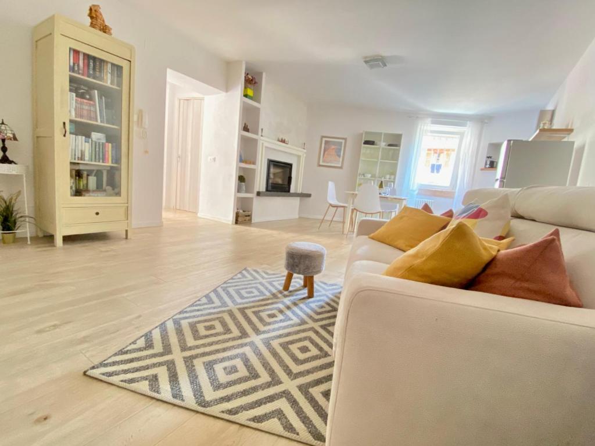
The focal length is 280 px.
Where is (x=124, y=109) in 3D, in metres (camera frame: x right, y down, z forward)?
(-1.76, -1.16, 2.84)

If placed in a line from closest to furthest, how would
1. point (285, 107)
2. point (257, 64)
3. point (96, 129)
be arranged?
1. point (96, 129)
2. point (257, 64)
3. point (285, 107)

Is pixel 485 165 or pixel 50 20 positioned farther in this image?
pixel 485 165

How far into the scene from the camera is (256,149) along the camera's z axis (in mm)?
4801

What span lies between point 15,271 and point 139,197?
5.93ft

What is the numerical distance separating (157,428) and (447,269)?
3.21ft

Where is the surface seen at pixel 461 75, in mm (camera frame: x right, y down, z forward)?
(2257, -2036, 3859)

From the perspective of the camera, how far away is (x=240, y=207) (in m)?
4.98

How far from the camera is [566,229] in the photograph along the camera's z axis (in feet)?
3.47

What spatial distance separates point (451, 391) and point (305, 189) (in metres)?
6.25

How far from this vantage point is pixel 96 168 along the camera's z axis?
2795 millimetres

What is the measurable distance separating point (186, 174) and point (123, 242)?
283 cm

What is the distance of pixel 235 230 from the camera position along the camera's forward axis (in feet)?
13.5

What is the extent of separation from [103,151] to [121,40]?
1.07m

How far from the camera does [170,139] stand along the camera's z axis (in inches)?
216

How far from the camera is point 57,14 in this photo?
2.23 meters

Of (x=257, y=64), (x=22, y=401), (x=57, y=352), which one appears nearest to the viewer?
(x=22, y=401)

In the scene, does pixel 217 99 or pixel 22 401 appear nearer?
pixel 22 401

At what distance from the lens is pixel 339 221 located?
21.0 ft

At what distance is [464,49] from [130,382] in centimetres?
415

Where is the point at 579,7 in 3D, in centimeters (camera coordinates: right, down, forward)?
(234, -178, 232)

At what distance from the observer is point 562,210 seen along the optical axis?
1.10 m

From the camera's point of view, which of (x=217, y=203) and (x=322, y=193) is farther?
(x=322, y=193)
